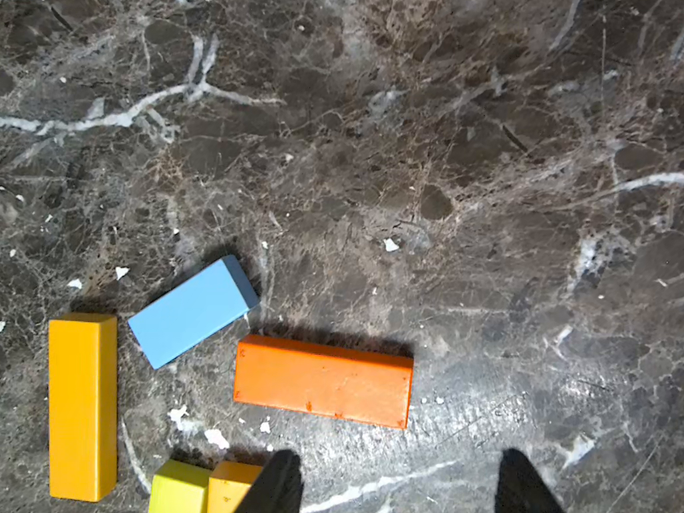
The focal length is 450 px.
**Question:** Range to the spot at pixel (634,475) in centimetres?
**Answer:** 21.6

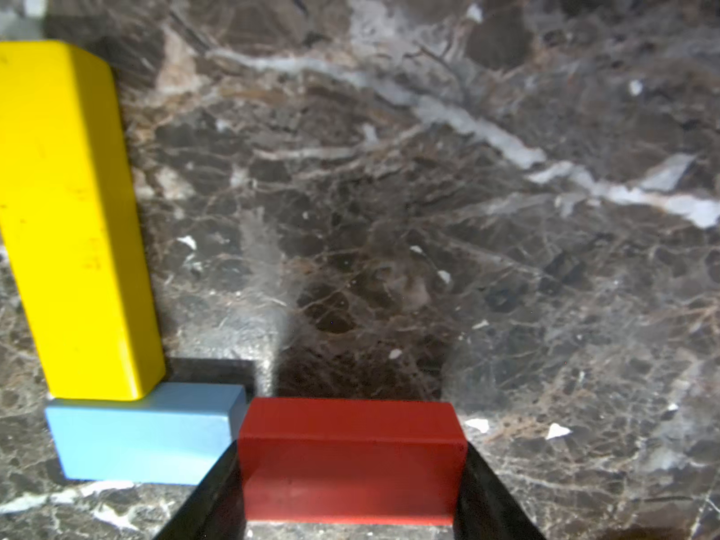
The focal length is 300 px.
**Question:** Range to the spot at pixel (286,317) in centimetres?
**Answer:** 10.0

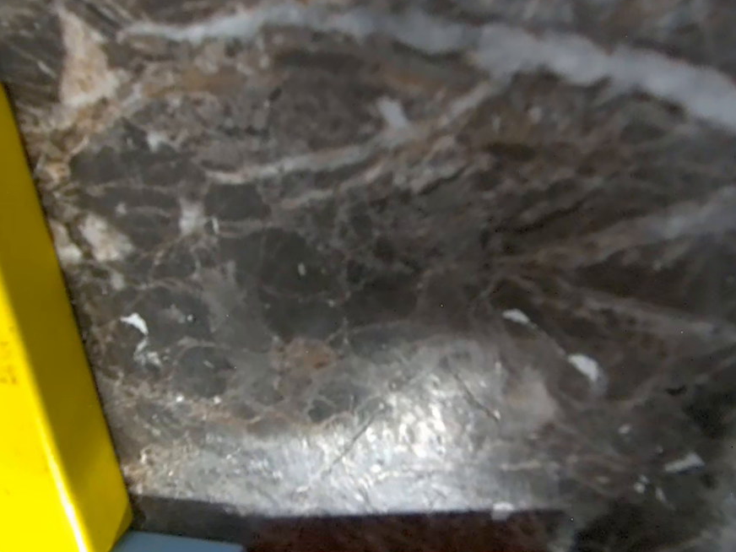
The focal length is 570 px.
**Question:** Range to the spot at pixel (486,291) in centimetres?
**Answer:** 8.7

